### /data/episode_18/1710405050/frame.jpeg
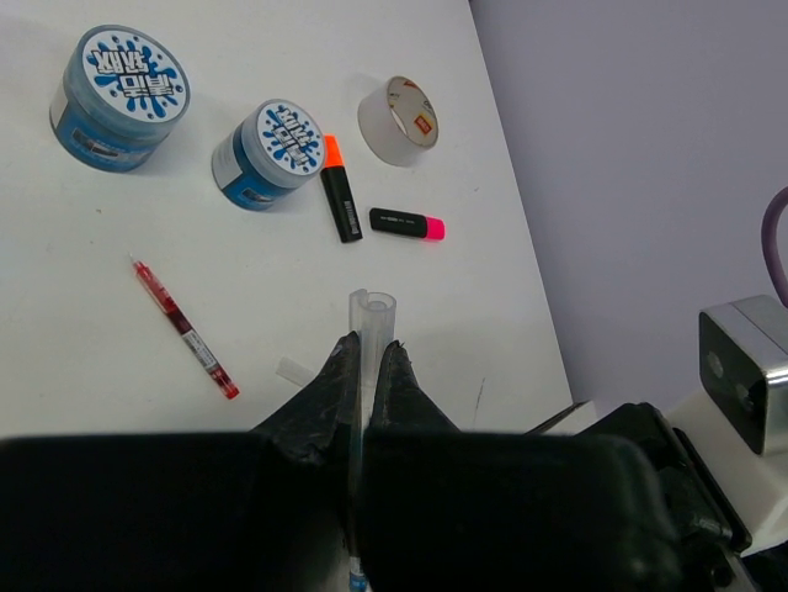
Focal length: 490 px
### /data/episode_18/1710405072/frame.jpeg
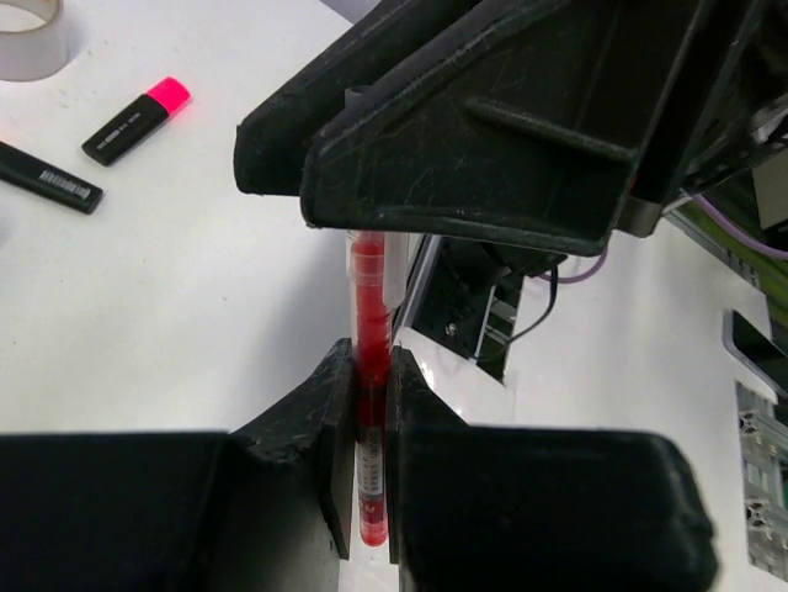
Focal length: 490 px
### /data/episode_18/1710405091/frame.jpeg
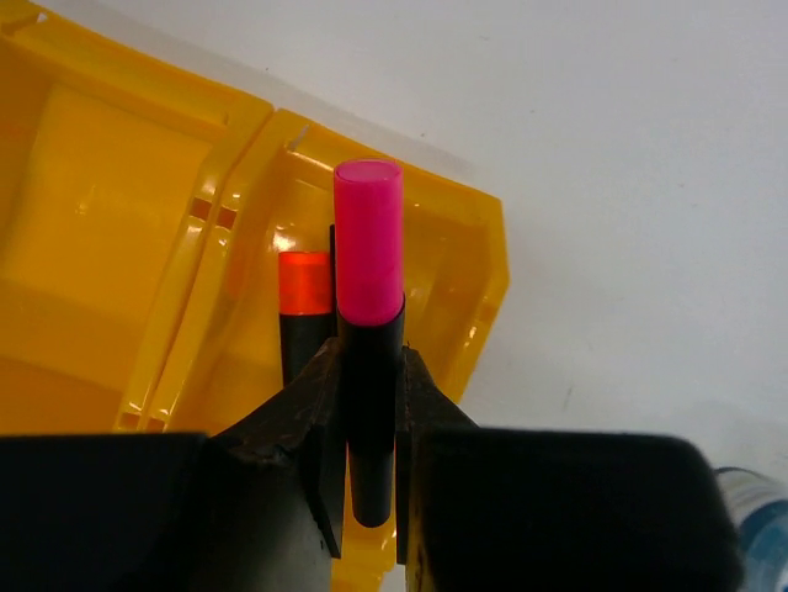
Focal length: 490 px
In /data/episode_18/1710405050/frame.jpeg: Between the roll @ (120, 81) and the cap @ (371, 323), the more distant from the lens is the roll.
